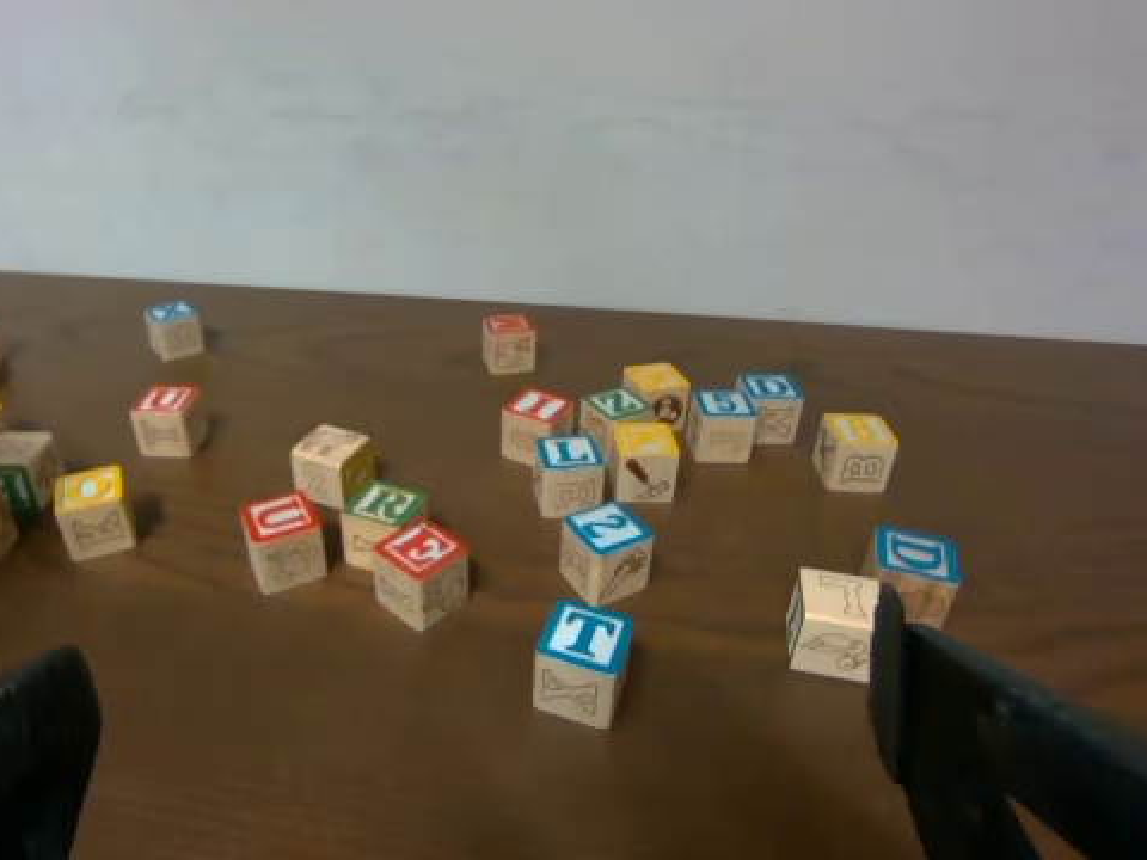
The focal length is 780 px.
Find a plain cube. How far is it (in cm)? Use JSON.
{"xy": [832, 624], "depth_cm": 29.1}
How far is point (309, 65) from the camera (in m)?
0.564
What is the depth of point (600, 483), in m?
0.379
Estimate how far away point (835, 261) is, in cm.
56.6
